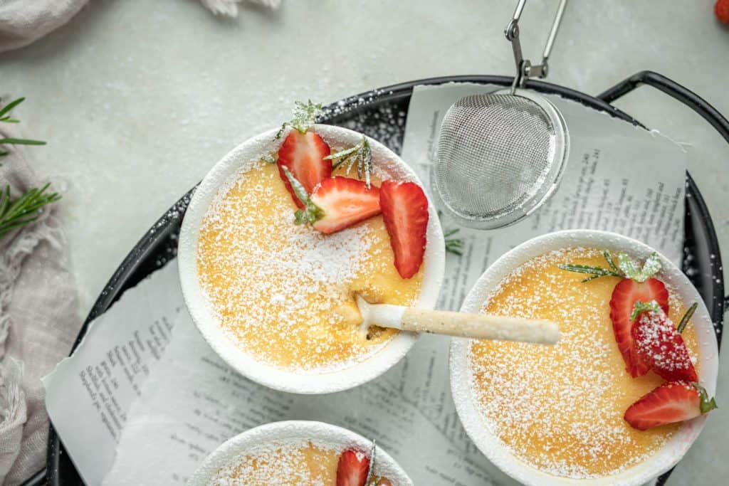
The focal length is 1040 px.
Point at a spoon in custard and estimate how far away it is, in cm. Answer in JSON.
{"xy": [457, 323], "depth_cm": 33.5}
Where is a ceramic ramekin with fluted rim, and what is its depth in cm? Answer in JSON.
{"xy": [206, 310], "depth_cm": 36.2}
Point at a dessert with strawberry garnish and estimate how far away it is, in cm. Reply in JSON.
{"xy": [312, 248], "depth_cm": 35.8}
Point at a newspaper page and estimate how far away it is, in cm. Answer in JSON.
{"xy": [585, 190], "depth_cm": 38.7}
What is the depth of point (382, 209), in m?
0.353
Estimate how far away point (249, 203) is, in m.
0.362
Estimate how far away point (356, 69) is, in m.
0.424
